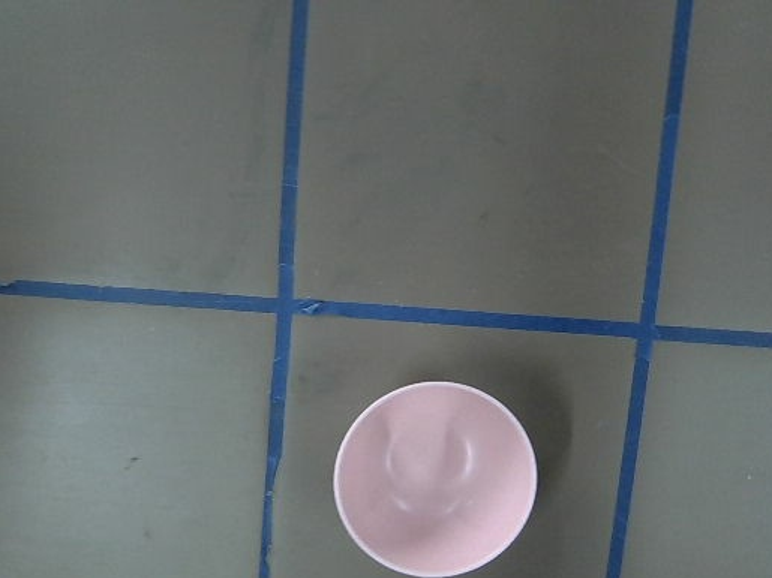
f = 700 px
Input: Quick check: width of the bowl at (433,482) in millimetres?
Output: about 119 mm
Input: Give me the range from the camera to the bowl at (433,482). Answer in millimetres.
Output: about 464 mm
